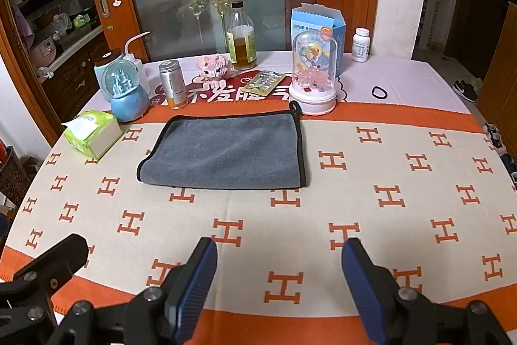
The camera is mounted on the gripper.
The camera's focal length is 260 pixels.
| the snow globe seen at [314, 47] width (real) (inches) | 3.4 |
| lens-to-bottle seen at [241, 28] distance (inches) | 23.9 |
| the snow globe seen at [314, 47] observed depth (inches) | 17.7 |
